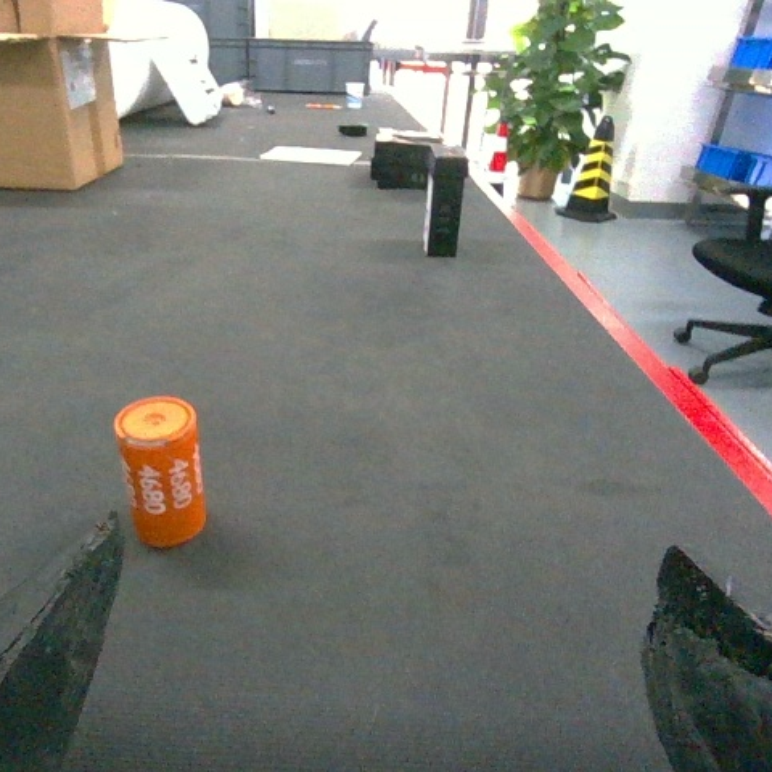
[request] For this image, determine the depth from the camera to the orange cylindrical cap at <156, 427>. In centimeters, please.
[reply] Roughly 36.4 centimeters from the viewpoint.
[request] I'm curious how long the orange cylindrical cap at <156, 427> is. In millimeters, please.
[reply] Looks like 90 millimeters.
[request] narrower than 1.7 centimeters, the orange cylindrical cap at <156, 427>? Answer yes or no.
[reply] no
